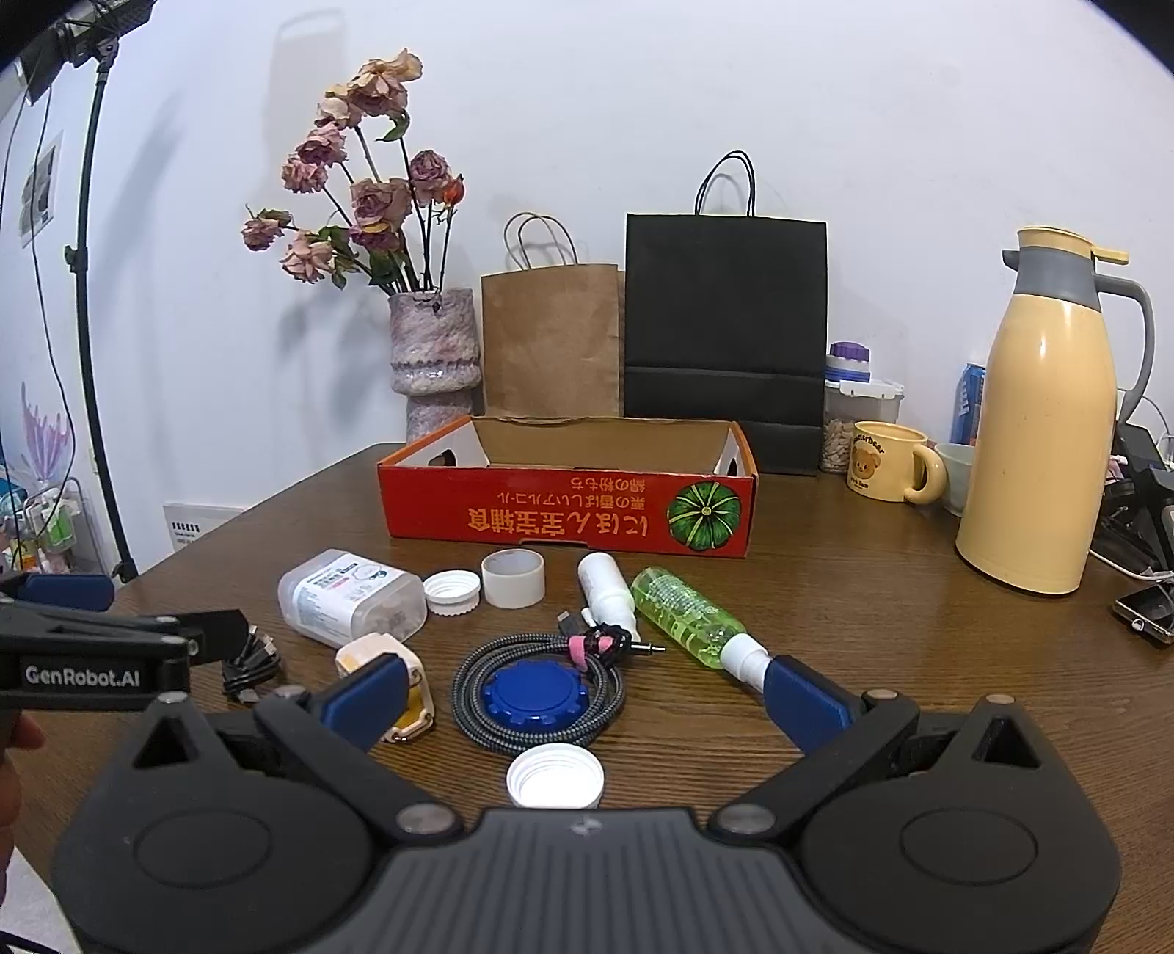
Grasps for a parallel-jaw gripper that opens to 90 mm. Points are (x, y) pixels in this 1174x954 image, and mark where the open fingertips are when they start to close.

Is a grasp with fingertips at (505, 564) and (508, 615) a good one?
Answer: Yes

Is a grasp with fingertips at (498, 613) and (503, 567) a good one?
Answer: Yes

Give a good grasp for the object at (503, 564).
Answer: [[471, 591], [558, 583]]

